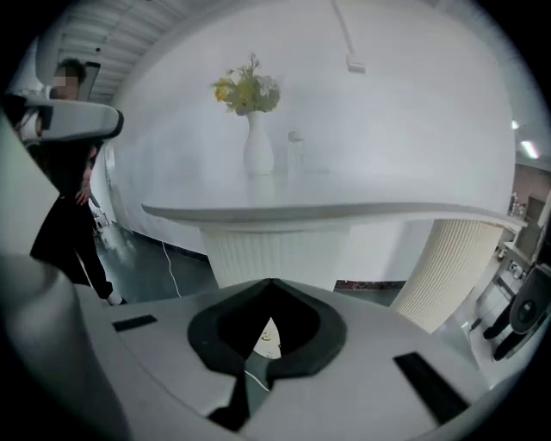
Where along the depth axis is pixel [186, 112], counting from the camera, in centimeters? No need to be exact. Depth: 64 cm.
Compare pixel [170, 263] with pixel [310, 114]: which one is closer to the camera? Pixel [310, 114], by the look of it.
please estimate depth for pixel [256, 104]
[centimeters] No need to be exact. 32 cm.
